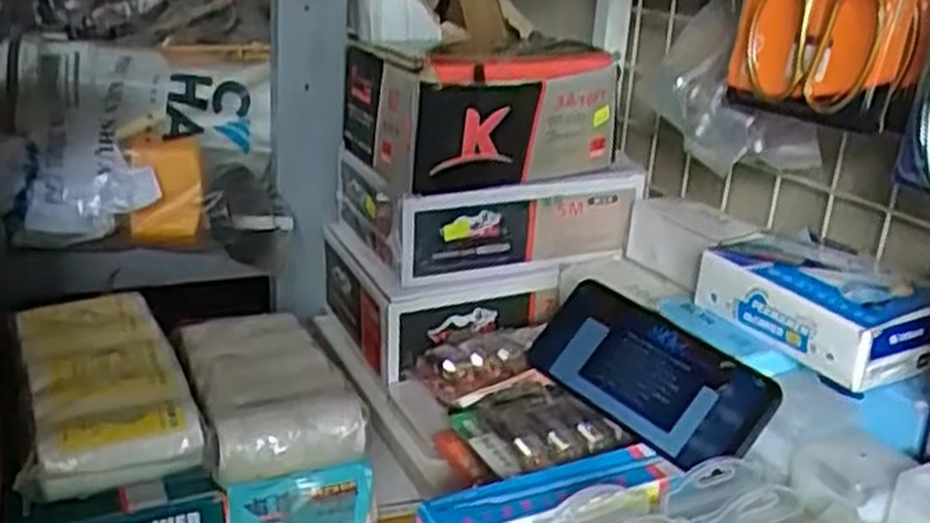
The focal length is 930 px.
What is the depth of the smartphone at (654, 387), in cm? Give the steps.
Edges: (555, 312), (753, 443)
Real size across the view ≈ 15.4 cm
Size in the image = √((753 - 555)² + (443 - 312)²) = 237 px
Distance from the camera = focal length · real size / size in the image = 930 · 15.4 / 237 = 60.4 cm
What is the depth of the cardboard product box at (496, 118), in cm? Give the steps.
Edges: (344, 114), (615, 122)
Real size across the view ≈ 21.9 cm
Size in the image = √((615 - 344)² + (122 - 114)²) = 271 px
Distance from the camera = focal length · real size / size in the image = 930 · 21.9 / 271 = 75.2 cm
